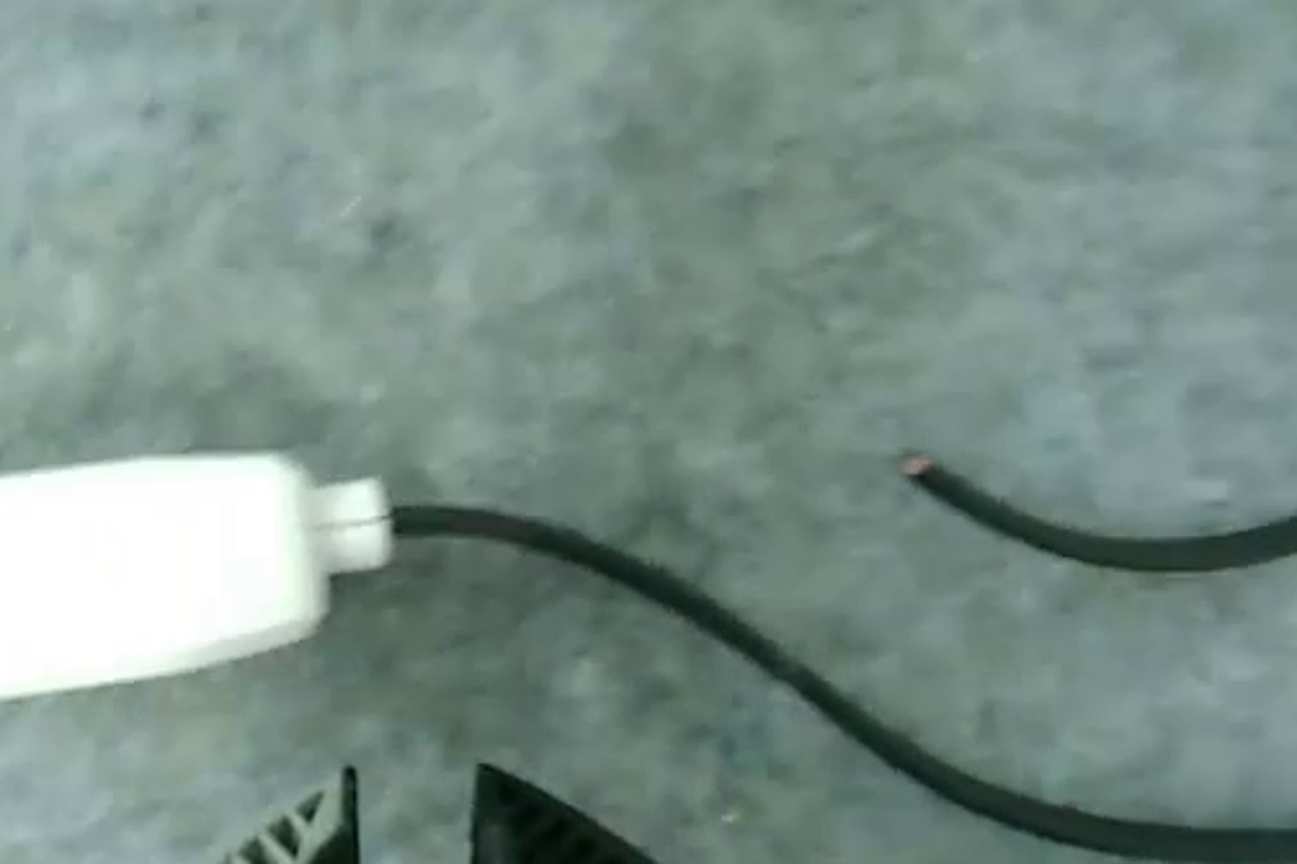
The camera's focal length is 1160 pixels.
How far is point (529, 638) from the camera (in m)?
0.142
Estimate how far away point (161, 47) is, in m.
0.142
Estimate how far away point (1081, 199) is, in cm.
14.3
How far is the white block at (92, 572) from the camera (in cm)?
11.1
